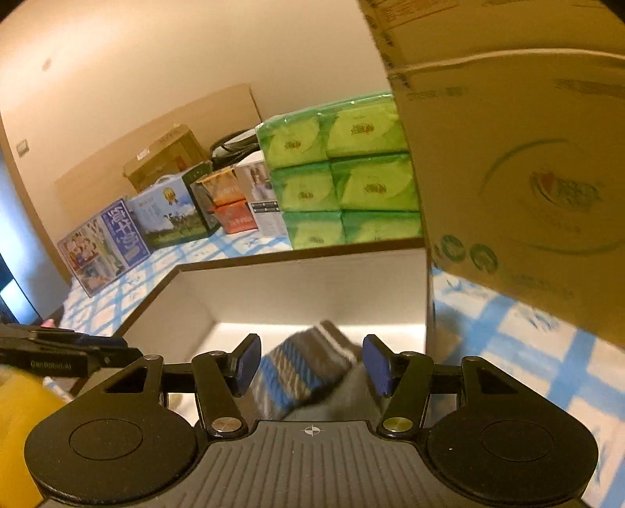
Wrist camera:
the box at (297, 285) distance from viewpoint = 33.4 cm
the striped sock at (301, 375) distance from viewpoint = 26.7 cm
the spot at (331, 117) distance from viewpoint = 37.2 cm
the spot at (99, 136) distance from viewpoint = 121.2 cm
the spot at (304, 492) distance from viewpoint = 3.9 cm
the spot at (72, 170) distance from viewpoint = 115.6 cm
